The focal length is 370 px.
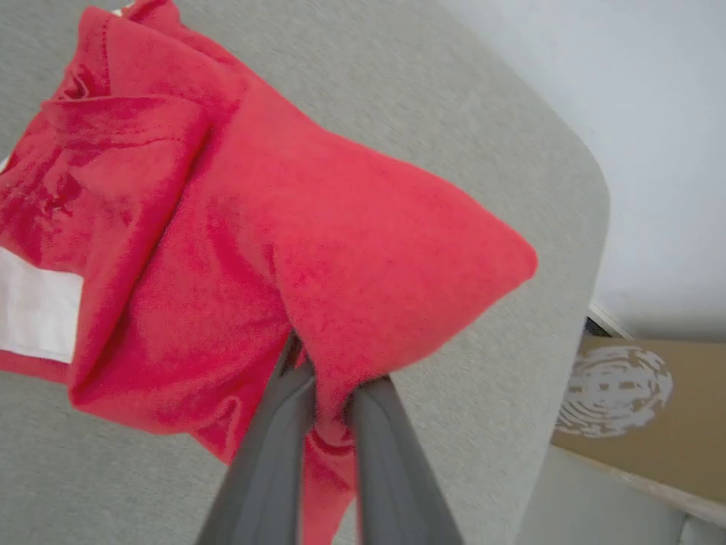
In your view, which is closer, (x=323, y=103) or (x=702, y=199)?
(x=323, y=103)

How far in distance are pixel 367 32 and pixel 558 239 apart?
0.714 ft

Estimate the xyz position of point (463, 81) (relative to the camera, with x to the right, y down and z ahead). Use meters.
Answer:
(0.077, -0.146, 0.288)

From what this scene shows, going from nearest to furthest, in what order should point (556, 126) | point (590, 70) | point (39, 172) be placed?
point (39, 172) → point (556, 126) → point (590, 70)

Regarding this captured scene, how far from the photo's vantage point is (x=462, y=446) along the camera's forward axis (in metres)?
0.256

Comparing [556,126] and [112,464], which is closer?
[112,464]

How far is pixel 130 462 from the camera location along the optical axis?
0.582 ft

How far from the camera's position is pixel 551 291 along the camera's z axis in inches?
12.02

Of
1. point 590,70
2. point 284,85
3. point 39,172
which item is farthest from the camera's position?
point 590,70

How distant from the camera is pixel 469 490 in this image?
10.14 inches

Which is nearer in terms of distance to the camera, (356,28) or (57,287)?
(57,287)

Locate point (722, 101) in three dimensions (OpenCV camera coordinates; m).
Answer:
(0.365, -0.174, 0.385)

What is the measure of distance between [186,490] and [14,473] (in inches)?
3.19

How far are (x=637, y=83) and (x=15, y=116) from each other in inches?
21.05

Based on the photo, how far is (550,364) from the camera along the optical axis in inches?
11.75

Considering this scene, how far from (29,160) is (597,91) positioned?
52.4 centimetres

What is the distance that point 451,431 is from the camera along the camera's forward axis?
253mm

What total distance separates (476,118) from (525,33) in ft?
0.682

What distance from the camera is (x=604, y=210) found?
35.3 cm

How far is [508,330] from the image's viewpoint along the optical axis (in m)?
0.281

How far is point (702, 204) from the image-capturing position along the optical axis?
49.7cm

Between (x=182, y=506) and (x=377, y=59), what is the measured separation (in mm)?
296

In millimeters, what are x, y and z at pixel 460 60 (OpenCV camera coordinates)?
(75, -163, 290)
